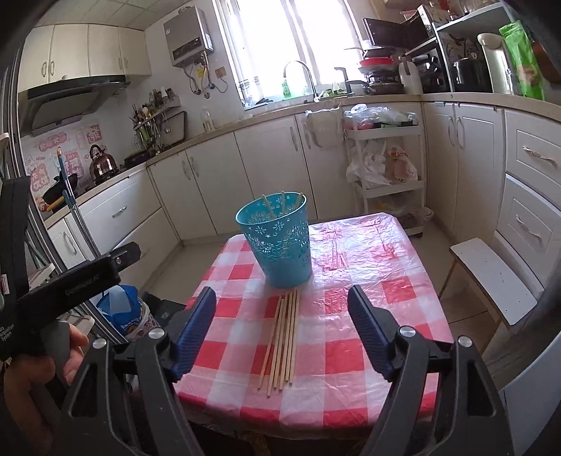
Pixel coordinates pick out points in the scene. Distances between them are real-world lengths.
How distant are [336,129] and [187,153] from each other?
37.65 inches

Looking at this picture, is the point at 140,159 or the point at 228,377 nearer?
the point at 228,377

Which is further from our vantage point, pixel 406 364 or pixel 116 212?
pixel 116 212

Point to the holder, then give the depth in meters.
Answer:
[279, 244], 0.371 meters

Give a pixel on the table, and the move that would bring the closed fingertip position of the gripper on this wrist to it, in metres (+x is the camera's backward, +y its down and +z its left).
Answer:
[339,327], offset (-0.188, 0.113, -0.091)

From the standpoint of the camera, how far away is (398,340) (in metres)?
0.073

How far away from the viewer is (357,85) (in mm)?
1248

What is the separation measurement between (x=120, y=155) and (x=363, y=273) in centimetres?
220.7

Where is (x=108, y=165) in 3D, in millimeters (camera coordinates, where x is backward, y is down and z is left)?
(-1184, -534, 1325)

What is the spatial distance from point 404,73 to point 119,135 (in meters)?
2.408

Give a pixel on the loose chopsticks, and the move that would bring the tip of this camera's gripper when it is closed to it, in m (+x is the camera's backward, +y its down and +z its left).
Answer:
(282, 339), offset (-0.194, 0.133, 0.000)

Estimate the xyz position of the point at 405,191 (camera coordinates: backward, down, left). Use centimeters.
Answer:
(-101.9, -23.7, -66.8)

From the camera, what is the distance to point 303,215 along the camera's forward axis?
1.235 feet

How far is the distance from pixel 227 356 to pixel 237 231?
1281mm

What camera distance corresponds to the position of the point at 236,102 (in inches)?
60.24

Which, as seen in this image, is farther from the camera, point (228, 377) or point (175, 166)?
point (175, 166)

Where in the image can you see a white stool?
(491, 277)

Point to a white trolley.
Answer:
(386, 165)

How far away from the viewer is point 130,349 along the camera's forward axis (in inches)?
2.61

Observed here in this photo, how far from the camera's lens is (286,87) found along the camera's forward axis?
4.726ft

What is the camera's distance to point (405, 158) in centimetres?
95.7

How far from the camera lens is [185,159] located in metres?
1.290
